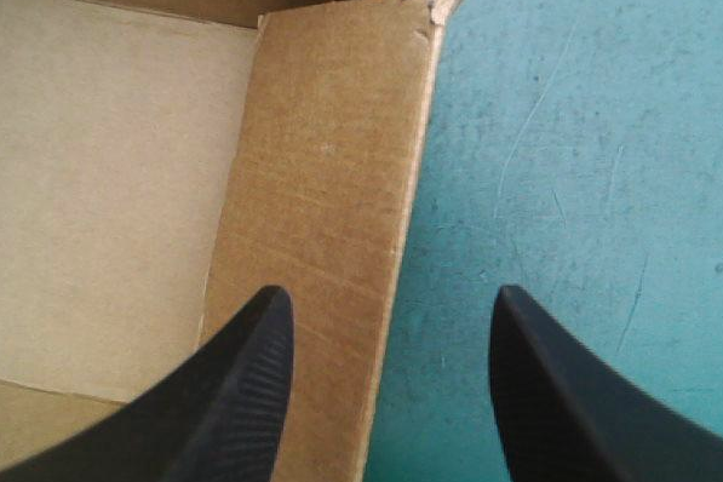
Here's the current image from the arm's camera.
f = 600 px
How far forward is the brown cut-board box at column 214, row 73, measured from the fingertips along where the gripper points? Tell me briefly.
6.7in.
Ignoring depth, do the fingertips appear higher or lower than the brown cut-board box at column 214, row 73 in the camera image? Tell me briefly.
In the camera image, the fingertips appear lower than the brown cut-board box at column 214, row 73.
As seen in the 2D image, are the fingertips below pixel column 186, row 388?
No.
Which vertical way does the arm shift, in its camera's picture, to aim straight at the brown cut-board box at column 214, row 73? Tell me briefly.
Up, as the camera sees it.
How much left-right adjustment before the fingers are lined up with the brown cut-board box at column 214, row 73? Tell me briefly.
Approximately 3.1in to the left.
